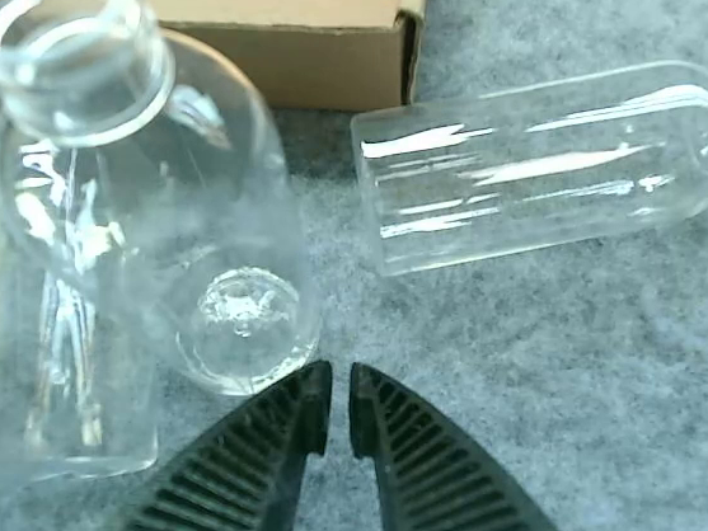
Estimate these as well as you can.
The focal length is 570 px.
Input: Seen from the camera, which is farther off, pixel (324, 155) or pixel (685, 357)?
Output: Pixel (324, 155).
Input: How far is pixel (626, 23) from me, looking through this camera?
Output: Roughly 0.184 m.
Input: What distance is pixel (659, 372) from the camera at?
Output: Roughly 0.148 m.
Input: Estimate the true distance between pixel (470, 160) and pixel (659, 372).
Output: Roughly 0.079 m.
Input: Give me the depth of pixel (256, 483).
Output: Roughly 0.091 m.
